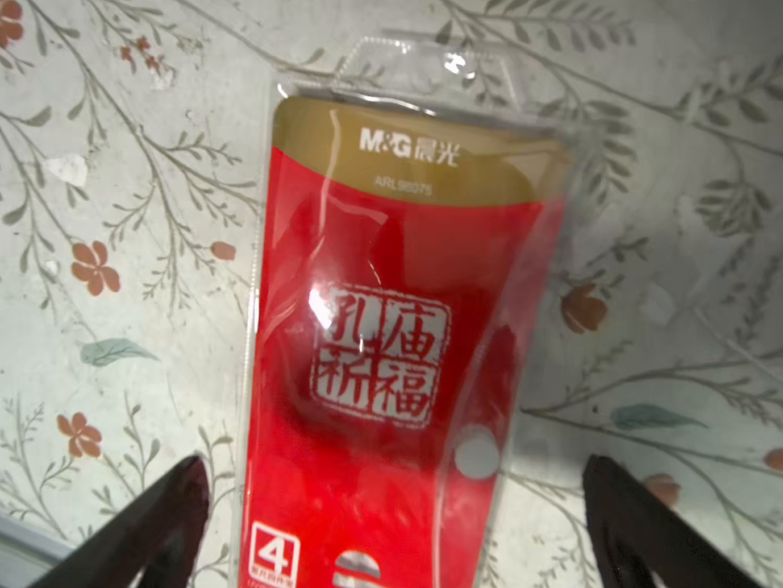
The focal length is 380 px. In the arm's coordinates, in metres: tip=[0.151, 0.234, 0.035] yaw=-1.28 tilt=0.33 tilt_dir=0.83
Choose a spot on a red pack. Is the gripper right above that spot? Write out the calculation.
Red pack: pixel (404, 342)
Where the gripper would land: (404, 440)
Offset right in the picture ≈ 0.000 m
Offset up in the picture ≈ 0.028 m
Picture right, in the arm's axes = (cos(yaw), sin(yaw)) = (cos(-1.28), sin(-1.28)) = (0.287, -0.958)
Picture up, in the arm's axes = (-sin(yaw), cos(yaw)) = (0.958, 0.287)
Move = offset right * picture right + offset up * picture up = 0.000 * (0.287, -0.958) + 0.028 * (0.958, 0.287) = (0.027, 0.008) m
Target = tip + move = (0.151, 0.234) + (0.027, 0.008) = (0.178, 0.242) m
Length of the move = sqrt(0.027^2 + 0.008^2) = 0.028 m
Lined up (within 0.02 m)? 0.028 >= 0.02, so no
